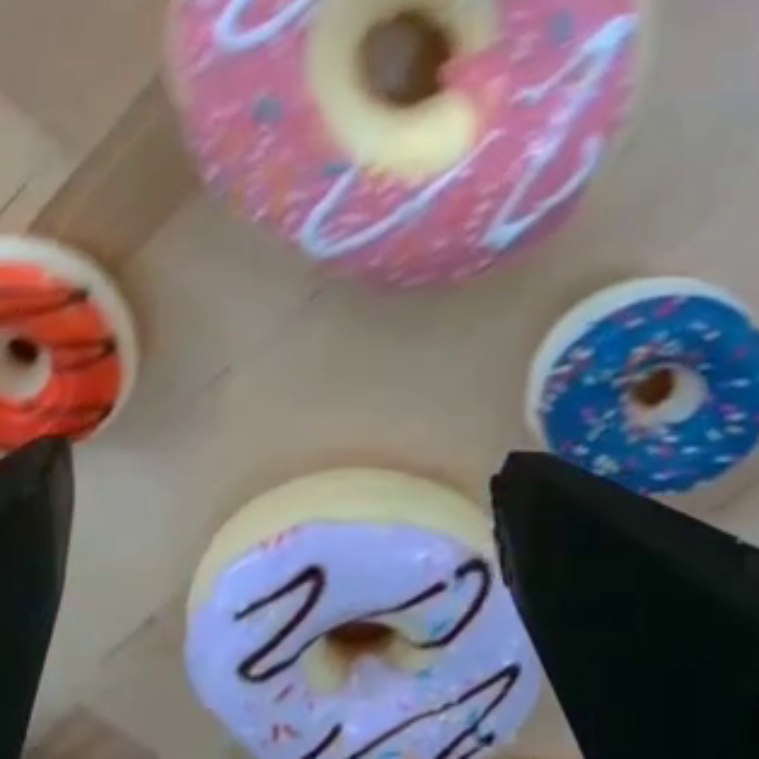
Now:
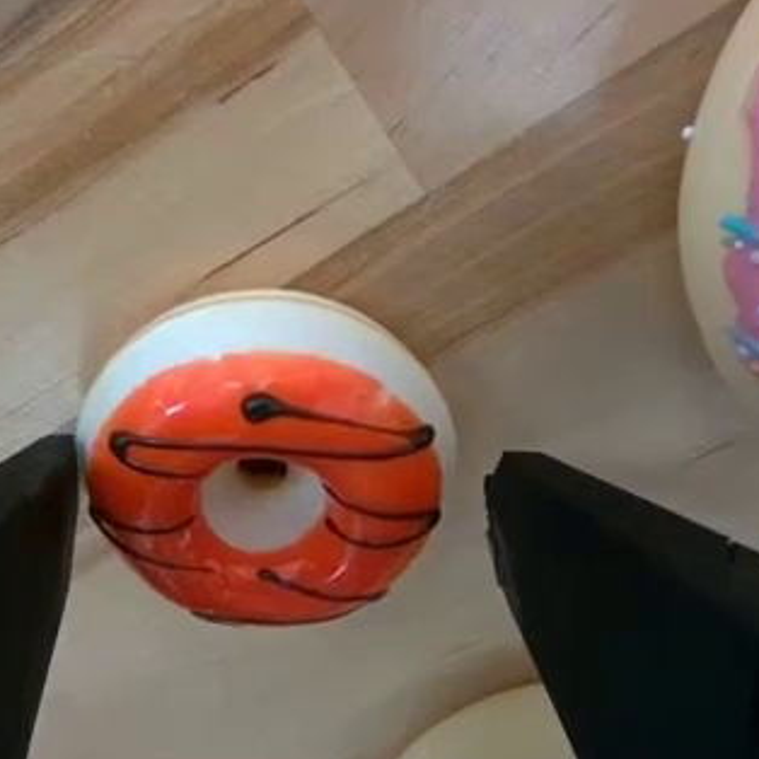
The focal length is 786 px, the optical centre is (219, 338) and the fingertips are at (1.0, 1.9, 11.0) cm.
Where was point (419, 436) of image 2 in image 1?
[83, 295]
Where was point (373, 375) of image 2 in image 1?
[38, 266]
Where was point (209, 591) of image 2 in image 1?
out of view
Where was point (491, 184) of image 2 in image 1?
[112, 153]
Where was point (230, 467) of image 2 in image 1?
out of view
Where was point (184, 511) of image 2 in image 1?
out of view
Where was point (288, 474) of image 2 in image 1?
[39, 346]
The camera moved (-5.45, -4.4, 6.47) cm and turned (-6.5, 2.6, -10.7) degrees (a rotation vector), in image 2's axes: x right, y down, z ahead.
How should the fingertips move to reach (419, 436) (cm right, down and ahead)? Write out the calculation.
In image 1: (83, 295)
Lens distortion: small
Corrected for the turn = (83, 295) rotated by (6.5, -2.6, 10.7) degrees = (63, 176)
Shift in x = 63 - 419 = -356 px
Pixels from centre = 63 - 219 = -156 px
Depth = (focal length * move right - pixels from centre * move ahead) / shift = (786 * (-5.45) - (-156) * 6.47) / (-356) = (-4283.7 - (-1009.32)) / (-356) = -3274.38 / (-356) = 9.2 cm
Right of the camera = (x - centre x) * depth / focal length = (419 - 219) * 9.2 / 786 = 2.3 cm
Down from the camera = (y - centre y) * depth / focal length = (436 - 338) * 9.2 / 786 = 1.1 cm
From the fingertips = (right, down, depth) - fingertips = (2.3, 1.1, 9.2) - (1.0, 1.9, 11.0) = (1.3, -0.8, -1.8) cm
Is that point where the fingertips would close? maybe
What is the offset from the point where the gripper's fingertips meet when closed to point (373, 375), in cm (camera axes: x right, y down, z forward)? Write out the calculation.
In image 1: (38, 266)
Lens distortion: small
Corrected for the turn = (38, 266) rotated by (6.5, -2.6, 10.7) degrees = (22, 137)
Shift in x = 22 - 373 = -351 px
Pixels from centre = 22 - 219 = -197 px
Depth = (focal length * move right - pixels from centre * move ahead) / shift = (786 * (-5.45) - (-197) * 6.47) / (-351) = (-4283.7 - (-1274.59)) / (-351) = -3009.11 / (-351) = 8.6 cm
Right of the camera = (x - centre x) * depth / focal length = (373 - 219) * 8.6 / 786 = 1.7 cm
Down from the camera = (y - centre y) * depth / focal length = (375 - 338) * 8.6 / 786 = 0.4 cm
From the fingertips = (right, down, depth) - fingertips = (1.7, 0.4, 8.6) - (1.0, 1.9, 11.0) = (0.7, -1.5, -2.4) cm
Is that point where the fingertips would close? no
